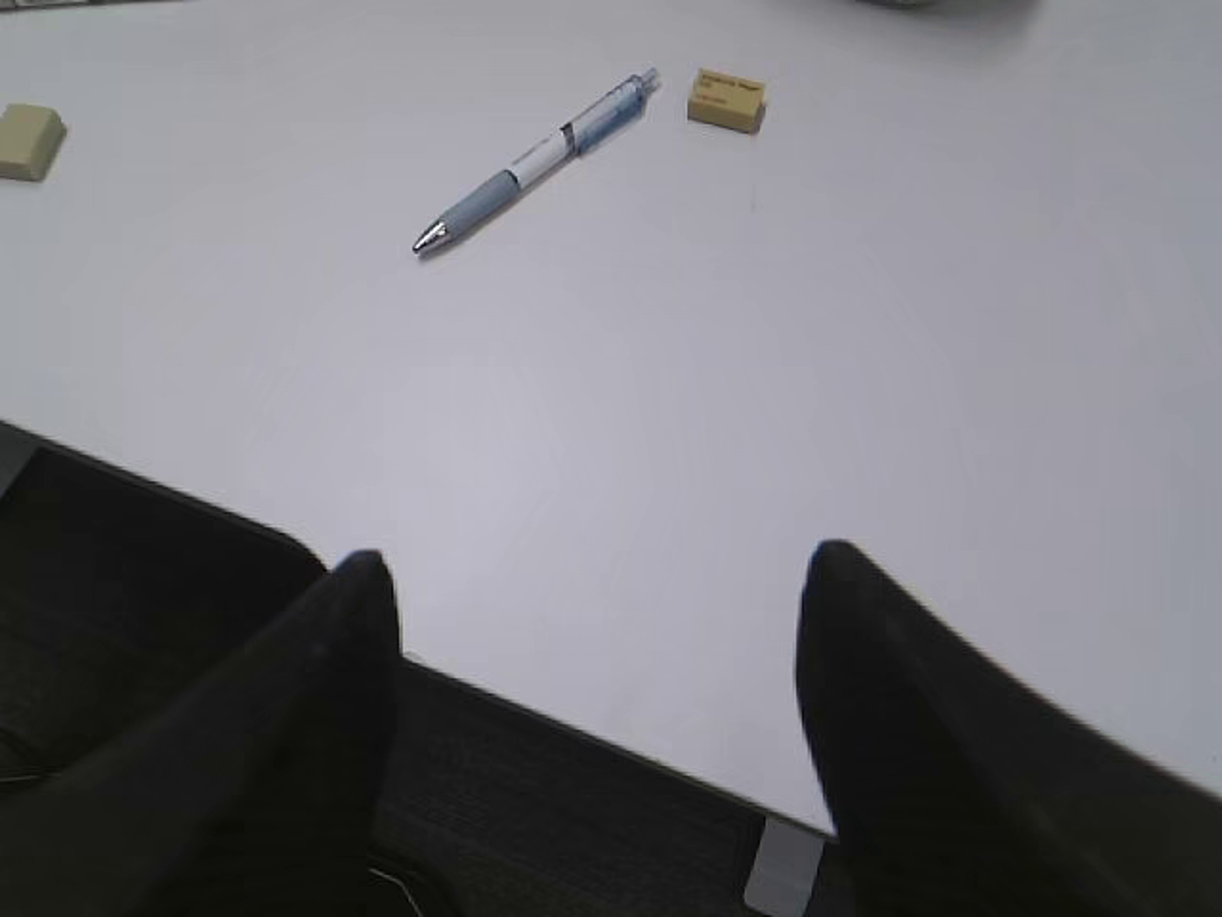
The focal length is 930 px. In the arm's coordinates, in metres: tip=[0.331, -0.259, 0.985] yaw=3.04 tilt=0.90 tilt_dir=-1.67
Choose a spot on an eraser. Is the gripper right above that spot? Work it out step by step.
Eraser: pixel (722, 100)
Going straight down, the gripper lands at: (599, 868)
Offset right in the picture ≈ 0.058 m
Offset up in the picture ≈ 0.290 m
Picture right, in the arm's axes = (cos(yaw), sin(yaw)) = (cos(3.04), sin(3.04)) = (-0.995, 0.101)
Picture up, in the arm's axes = (-sin(yaw), cos(yaw)) = (-0.101, -0.995)
Move = offset right · picture right + offset up · picture up = 0.058 · (-0.995, 0.101) + 0.290 · (-0.101, -0.995) = (-0.087, -0.283) m
Goal = tip + move = (0.331, -0.259) + (-0.087, -0.283) = (0.244, -0.542) m
Length of the move = √((-0.087)² + (-0.283)²) = 0.296 m
Lined up (within 0.02 m)? 0.296 ≥ 0.02, so no
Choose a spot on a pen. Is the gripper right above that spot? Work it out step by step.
Pen: pixel (621, 104)
Going straight down, the gripper lands at: (599, 868)
Offset right in the picture ≈ 0.012 m
Offset up in the picture ≈ 0.291 m
Picture right, in the arm's axes = (cos(yaw), sin(yaw)) = (cos(3.04), sin(3.04)) = (-0.995, 0.101)
Picture up, in the arm's axes = (-sin(yaw), cos(yaw)) = (-0.101, -0.995)
Move = offset right · picture right + offset up · picture up = 0.012 · (-0.995, 0.101) + 0.291 · (-0.101, -0.995) = (-0.041, -0.288) m
Goal = tip + move = (0.331, -0.259) + (-0.041, -0.288) = (0.290, -0.547) m
Length of the move = √((-0.041)² + (-0.288)²) = 0.291 m
Lined up (within 0.02 m)? 0.291 ≥ 0.02, so no
